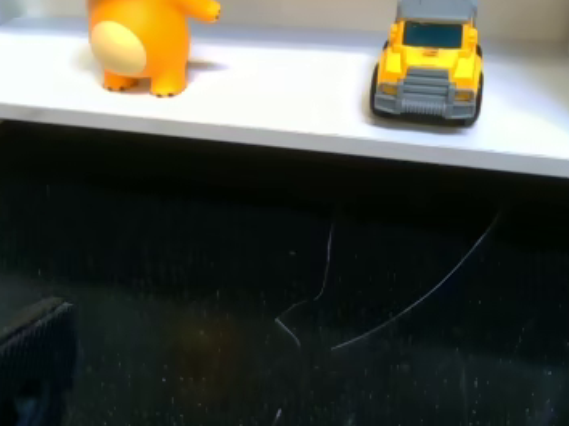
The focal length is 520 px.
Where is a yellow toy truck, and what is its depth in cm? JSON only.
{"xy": [429, 79], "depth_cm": 28.0}
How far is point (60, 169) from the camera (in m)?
0.455
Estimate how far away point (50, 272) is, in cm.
34.4
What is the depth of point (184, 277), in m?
0.337
